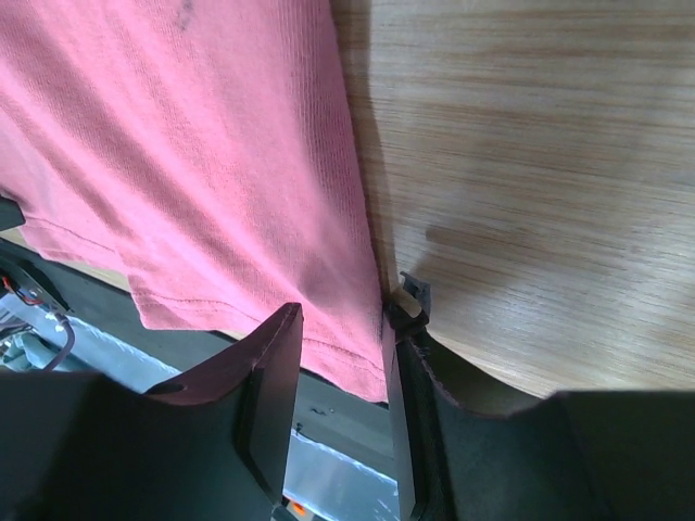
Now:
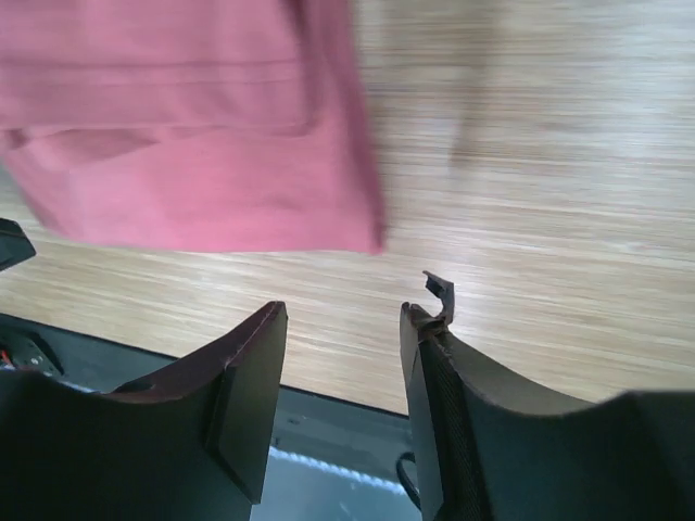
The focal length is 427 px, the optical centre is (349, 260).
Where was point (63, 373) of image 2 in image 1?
[68, 309]
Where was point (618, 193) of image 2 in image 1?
out of view
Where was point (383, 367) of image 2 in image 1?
hidden
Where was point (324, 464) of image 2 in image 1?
[357, 461]
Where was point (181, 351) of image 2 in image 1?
[170, 301]
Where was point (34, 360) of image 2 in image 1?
[32, 292]
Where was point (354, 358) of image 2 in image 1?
hidden
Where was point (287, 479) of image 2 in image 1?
[314, 459]
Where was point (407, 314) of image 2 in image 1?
on the gripper
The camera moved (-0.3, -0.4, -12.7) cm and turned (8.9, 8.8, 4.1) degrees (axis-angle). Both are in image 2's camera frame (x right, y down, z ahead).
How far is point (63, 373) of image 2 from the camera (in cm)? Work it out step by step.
Match in image 1: (68, 309)
Lens distortion: small
Corrected for the turn = (68, 309) rotated by (-8.9, -8.8, -4.1) degrees = (-43, 415)
Shift in x = -43 - 63 = -106 px
Pixels from centre = -43 - 349 = -392 px
Depth = (focal length * move right - pixels from centre * move ahead) / shift = (427 * (-0.3) - (-392) * (-12.7)) / (-106) = (-128.1 - 4978.4) / (-106) = -5106.5 / (-106) = 48.2 cm
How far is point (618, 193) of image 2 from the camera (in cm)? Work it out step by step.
Match in image 1: out of view, so can't triangulate
Estimated depth: about 16.4 cm
